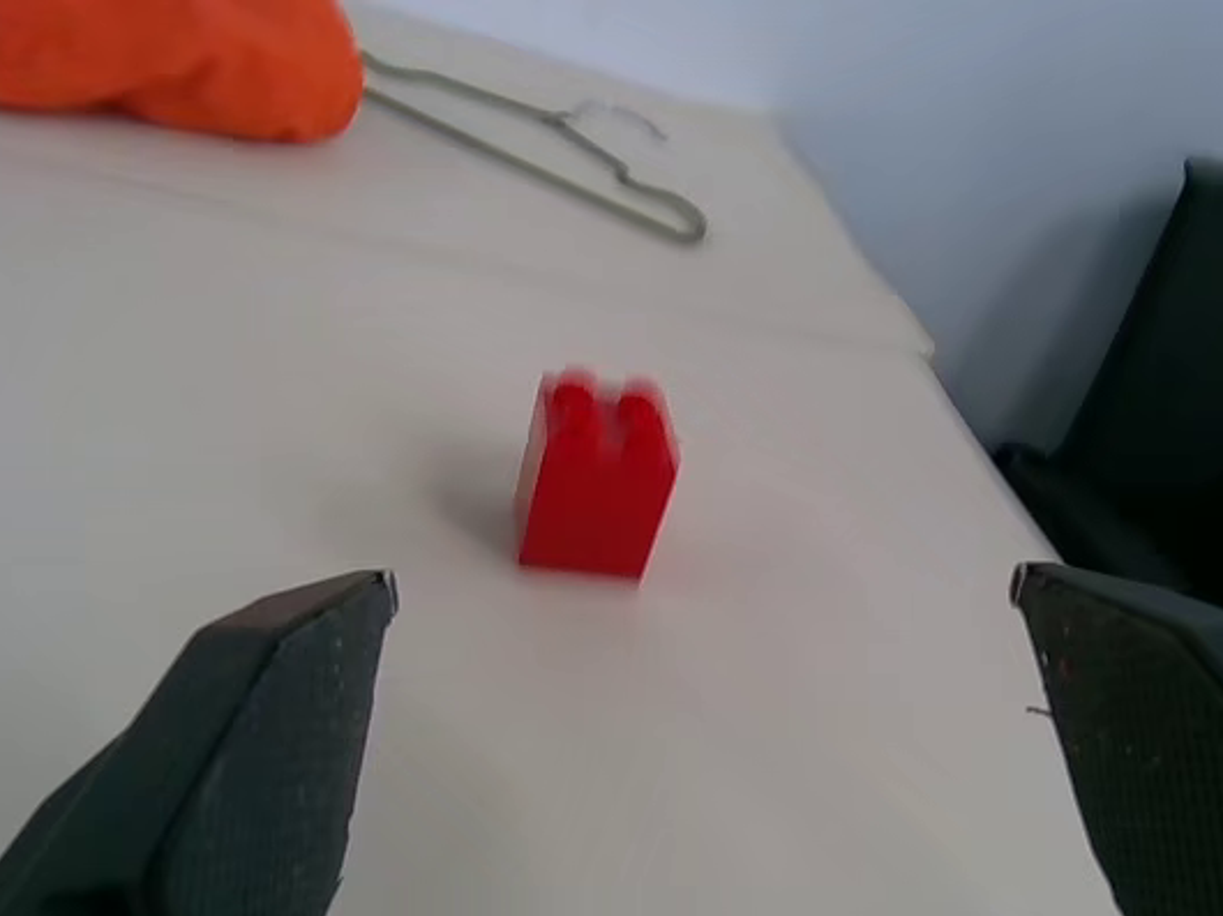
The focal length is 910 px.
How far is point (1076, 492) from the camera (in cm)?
79.6
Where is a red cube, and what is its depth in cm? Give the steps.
Location: (596, 474)
Endpoints: (583, 572), (611, 389)
Size in pixels = sqrt((611 - 583)**2 + (572 - 389)**2) = 185 px
Actual size ~ 4.8 cm
Distance from the camera = focal length * actual size / size in pixels = 910 * 4.8 / 185 = 23.6 cm
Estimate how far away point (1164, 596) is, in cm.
8.3
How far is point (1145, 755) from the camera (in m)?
0.078
